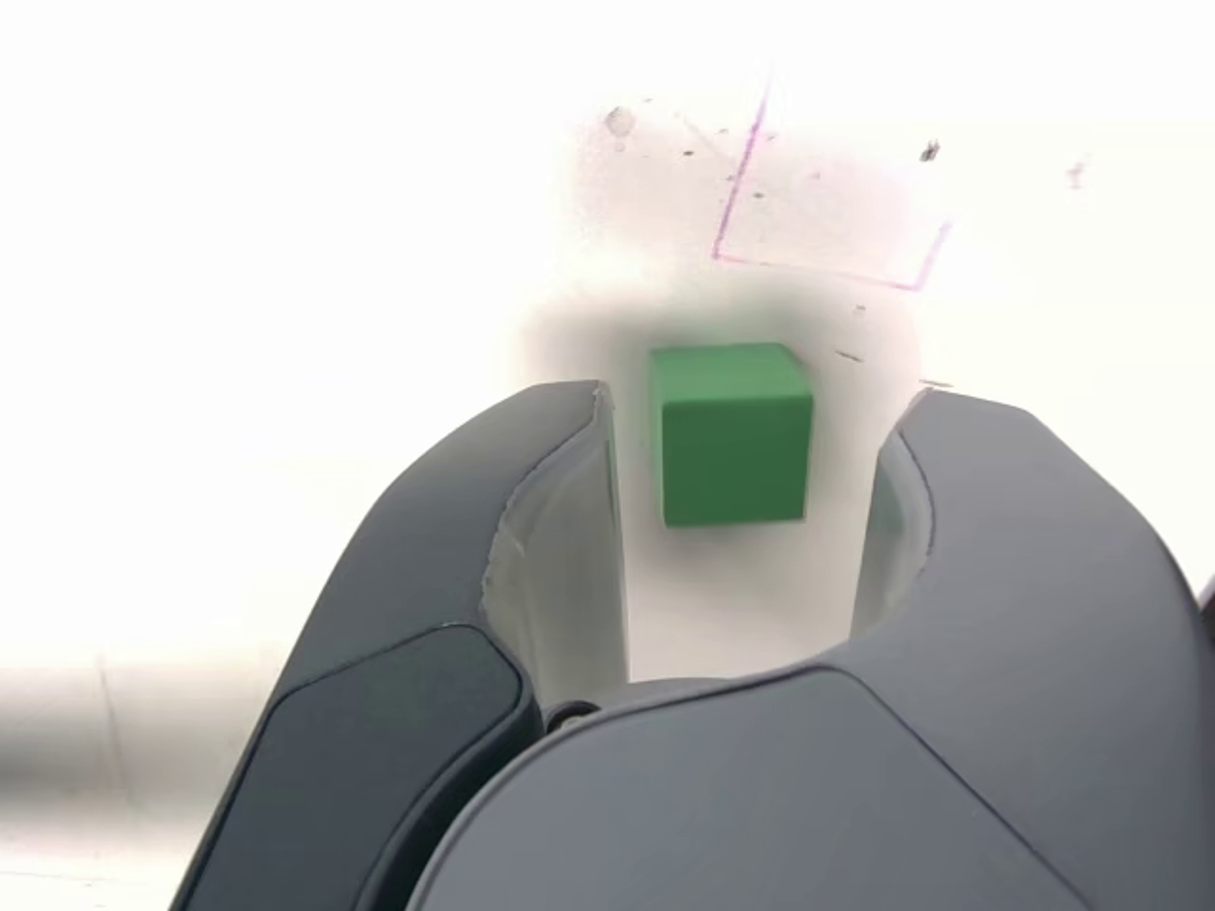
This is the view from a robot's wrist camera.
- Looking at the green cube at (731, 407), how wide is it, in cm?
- 4.2 centimeters
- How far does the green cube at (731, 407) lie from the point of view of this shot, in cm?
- 19.2 centimeters
